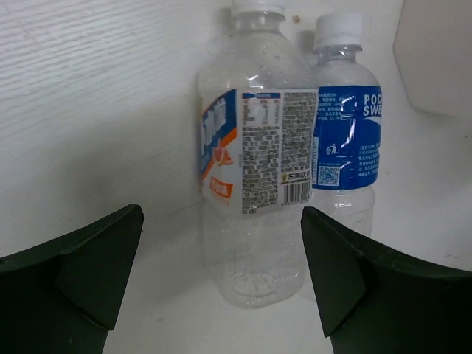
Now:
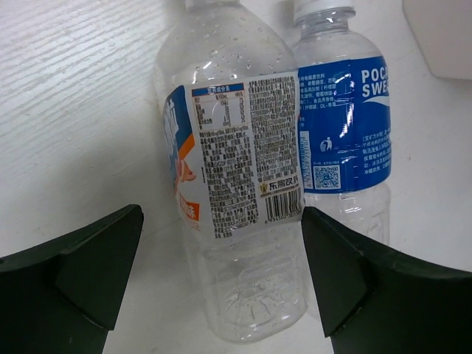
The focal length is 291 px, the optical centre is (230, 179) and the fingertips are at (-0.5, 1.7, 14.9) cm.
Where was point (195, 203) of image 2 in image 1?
[229, 184]
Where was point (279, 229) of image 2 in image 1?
[290, 213]
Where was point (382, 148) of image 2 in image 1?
[373, 157]
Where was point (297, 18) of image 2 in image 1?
[316, 47]
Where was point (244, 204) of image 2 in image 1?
[268, 188]
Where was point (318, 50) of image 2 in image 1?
[333, 75]
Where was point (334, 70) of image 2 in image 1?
[344, 92]
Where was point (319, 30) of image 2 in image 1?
[333, 59]
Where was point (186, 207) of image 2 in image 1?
[219, 187]
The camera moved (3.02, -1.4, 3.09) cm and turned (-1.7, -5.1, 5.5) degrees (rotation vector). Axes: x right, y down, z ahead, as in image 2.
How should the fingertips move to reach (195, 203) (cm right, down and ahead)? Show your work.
In image 1: (229, 184)
Lens distortion: small
Corrected for the turn = (229, 184) rotated by (1.7, 5.1, -5.5) degrees = (255, 174)
Disparity in x = 255 - 195 = 60 px
Pixels from centre = 255 - 230 = 25 px
Depth = (focal length * move right - pixels from centre * move ahead) / disparity = (291 * 3.02 - 25 * 3.09) / 60 = (878.82 - 77.25) / 60 = 801.57 / 60 = 13.4 cm
Right of the camera = (x - centre x) * depth / focal length = (195 - 230) * 13.4 / 291 = -1.6 cm
Down from the camera = (y - centre y) * depth / focal length = (203 - 179) * 13.4 / 291 = 1.1 cm
From the fingertips = (right, down, depth) - fingertips = (-1.6, 1.1, 13.4) - (-0.5, 1.7, 14.9) = (-1.1, -0.6, -1.5) cm
Between the fingers? maybe
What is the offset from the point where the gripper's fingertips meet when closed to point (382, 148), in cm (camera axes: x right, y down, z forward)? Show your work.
In image 1: (373, 157)
Lens distortion: small
Corrected for the turn = (373, 157) rotated by (1.7, 5.1, -5.5) degrees = (404, 131)
Disparity in x = 404 - 382 = 22 px
Pixels from centre = 404 - 230 = 174 px
Depth = (focal length * move right - pixels from centre * move ahead) / disparity = (291 * 3.02 - 174 * 3.09) / 22 = (878.82 - 537.66) / 22 = 341.16 / 22 = 15.5 cm
Right of the camera = (x - centre x) * depth / focal length = (382 - 230) * 15.5 / 291 = 8.1 cm
Down from the camera = (y - centre y) * depth / focal length = (148 - 179) * 15.5 / 291 = -1.7 cm
From the fingertips = (right, down, depth) - fingertips = (8.1, -1.7, 15.5) - (-0.5, 1.7, 14.9) = (8.6, -3.4, 0.6) cm
Between the fingers? no
